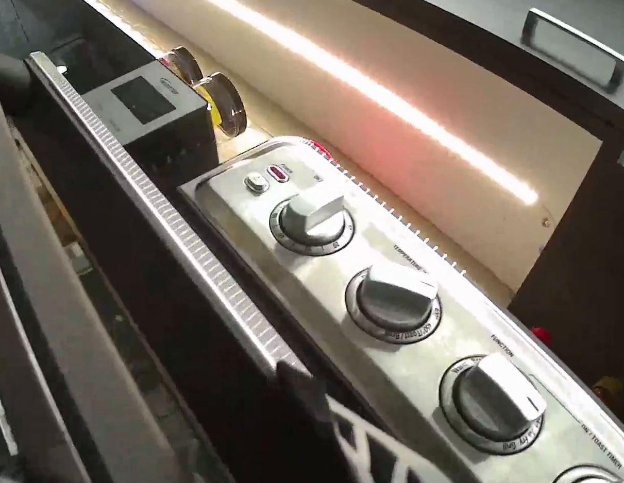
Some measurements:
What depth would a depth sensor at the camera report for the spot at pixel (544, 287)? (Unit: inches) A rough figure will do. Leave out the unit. 25
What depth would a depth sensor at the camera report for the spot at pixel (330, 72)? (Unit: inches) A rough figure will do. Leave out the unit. 33
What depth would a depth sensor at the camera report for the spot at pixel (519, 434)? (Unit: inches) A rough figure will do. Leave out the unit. 9
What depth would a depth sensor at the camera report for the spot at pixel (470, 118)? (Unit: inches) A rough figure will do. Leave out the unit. 26
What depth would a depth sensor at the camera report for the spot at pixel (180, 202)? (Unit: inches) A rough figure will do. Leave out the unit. 13
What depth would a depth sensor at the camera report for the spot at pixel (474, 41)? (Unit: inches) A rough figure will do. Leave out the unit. 22
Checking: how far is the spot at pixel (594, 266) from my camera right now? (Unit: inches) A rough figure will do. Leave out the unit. 22
